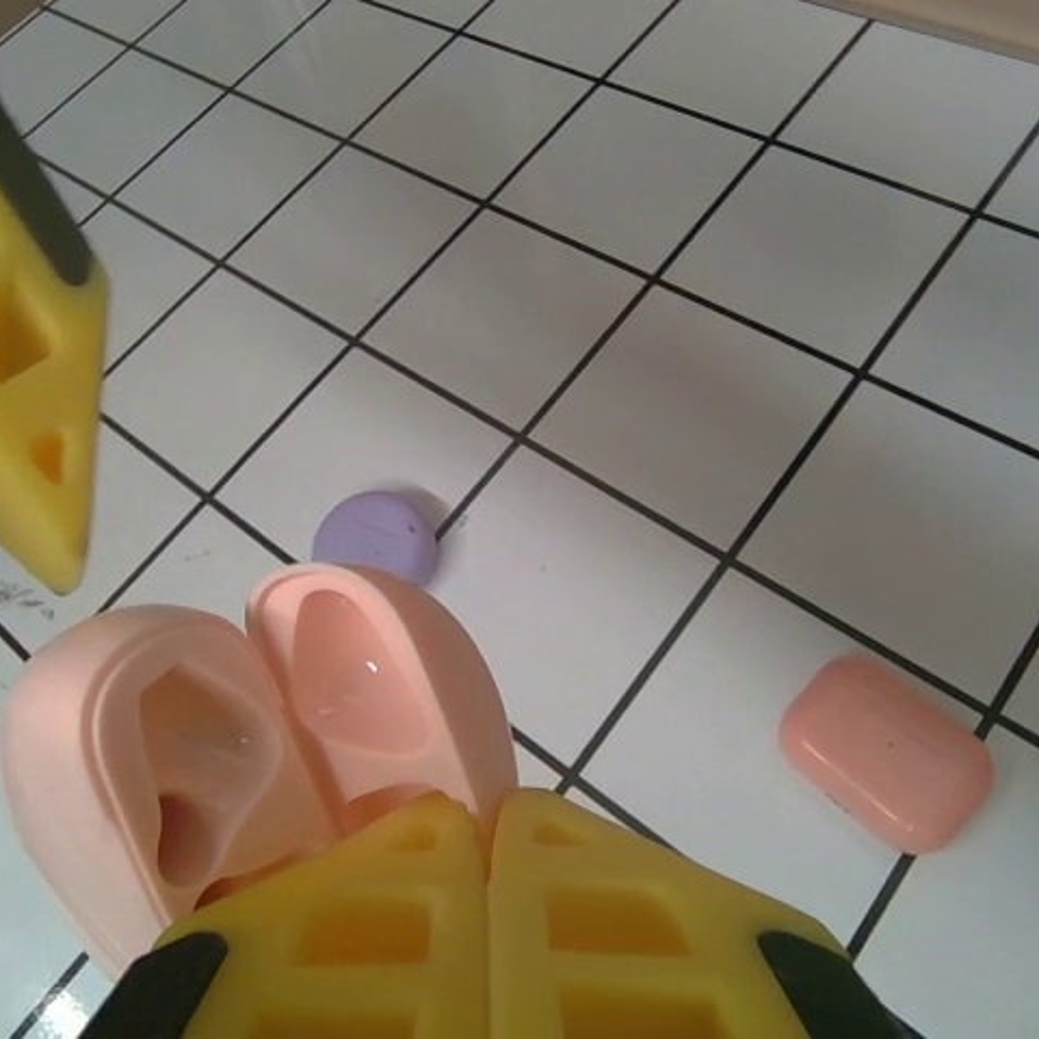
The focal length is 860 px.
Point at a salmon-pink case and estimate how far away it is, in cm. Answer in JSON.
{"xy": [189, 756], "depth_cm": 8.7}
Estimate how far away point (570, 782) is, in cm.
29.8
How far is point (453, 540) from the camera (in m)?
0.348
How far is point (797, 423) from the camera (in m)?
0.343
